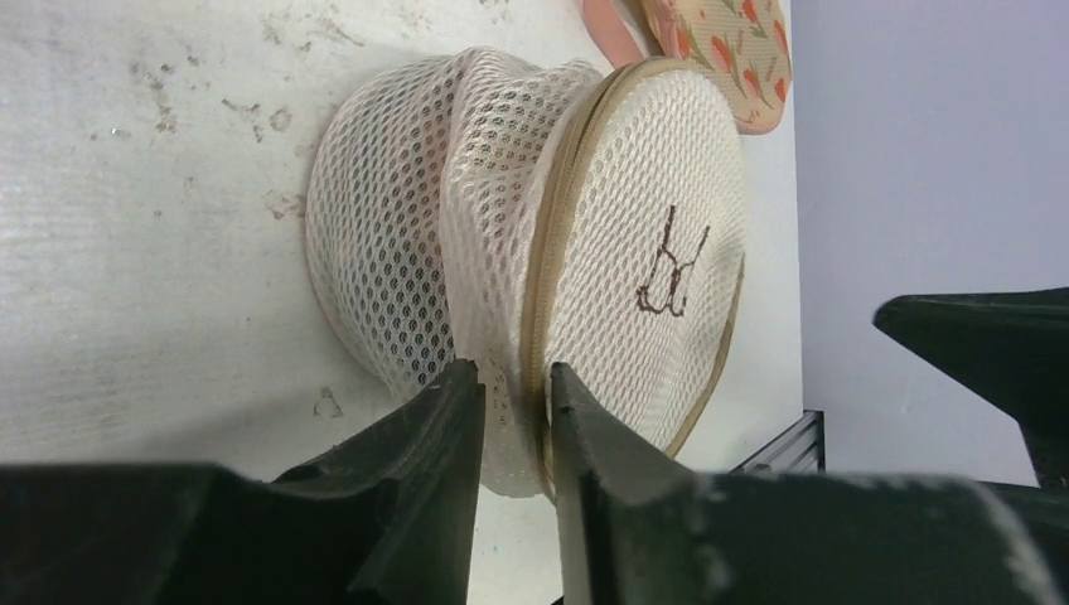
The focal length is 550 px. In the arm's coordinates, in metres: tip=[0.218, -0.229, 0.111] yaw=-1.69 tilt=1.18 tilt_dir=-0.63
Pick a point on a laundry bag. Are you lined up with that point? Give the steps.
Laundry bag: pixel (392, 227)
Going straight down, the gripper lands at: (395, 364)
Error right in the image ≈ -0.009 m
Error up in the image ≈ 0.044 m
Image right, in the arm's axes = (cos(yaw), sin(yaw)) = (cos(-1.69), sin(-1.69)) = (-0.119, -0.993)
Image up, in the arm's axes = (-sin(yaw), cos(yaw)) = (0.993, -0.119)
Move = error right · image right + error up · image up = -0.009 · (-0.119, -0.993) + 0.044 · (0.993, -0.119) = (0.045, 0.004) m
Target = tip + move = (0.218, -0.229) + (0.045, 0.004) = (0.263, -0.225) m
Length of the move = √(0.045² + 0.004²) = 0.045 m
Lined up (within 0.02 m)? 0.045 ≥ 0.02, so no
